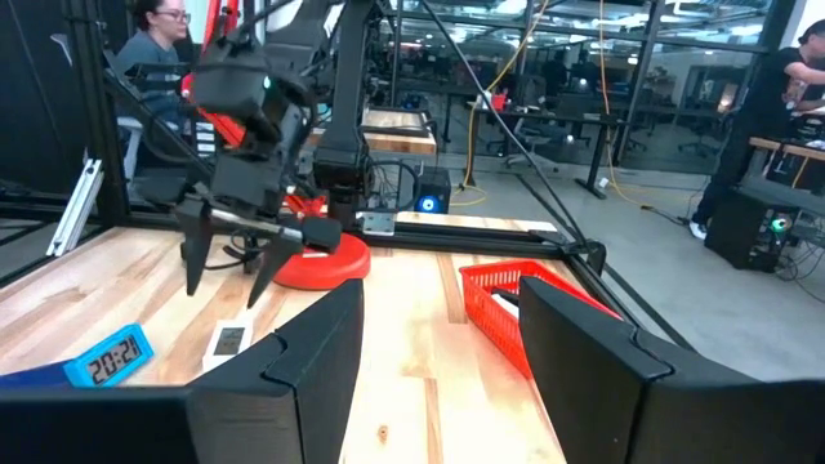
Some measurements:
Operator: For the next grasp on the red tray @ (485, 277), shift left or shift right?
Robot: Right.
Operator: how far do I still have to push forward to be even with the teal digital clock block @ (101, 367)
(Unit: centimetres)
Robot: 18.3 cm.
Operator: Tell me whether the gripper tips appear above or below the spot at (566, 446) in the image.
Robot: Above.
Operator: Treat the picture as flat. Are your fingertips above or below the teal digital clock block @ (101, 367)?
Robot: Above.
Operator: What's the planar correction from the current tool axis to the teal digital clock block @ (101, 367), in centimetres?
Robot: Left: 26.3 cm, then down: 17.1 cm.
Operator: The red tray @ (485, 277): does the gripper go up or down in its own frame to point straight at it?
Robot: Down.
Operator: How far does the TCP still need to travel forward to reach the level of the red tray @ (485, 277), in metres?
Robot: 0.364 m.
